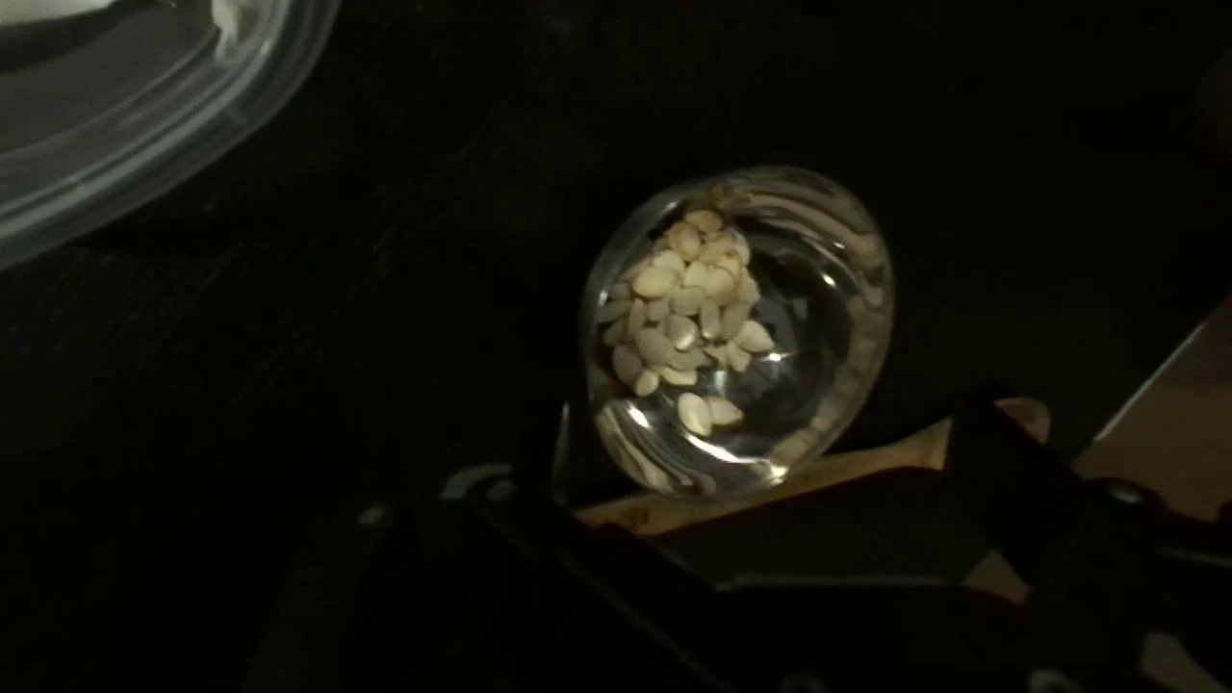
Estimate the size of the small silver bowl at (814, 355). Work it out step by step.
True size ≈ 11.8 cm
Edges: (724, 174), (754, 493)
Size in pixels = √((754 − 724)² + (493 − 174)²) = 320 px
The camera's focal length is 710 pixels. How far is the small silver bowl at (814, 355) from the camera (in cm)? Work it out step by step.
Depth = focal length × true size / size in pixels = 710 × 11.8 / 320 = 26.2 cm
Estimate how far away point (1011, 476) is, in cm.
13.4
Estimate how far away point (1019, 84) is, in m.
0.319
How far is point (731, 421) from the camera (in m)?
0.283
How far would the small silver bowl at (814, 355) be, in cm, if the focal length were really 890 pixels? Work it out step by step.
Depth = focal length × true size / size in pixels = 890 × 11.8 / 320 = 32.8 cm
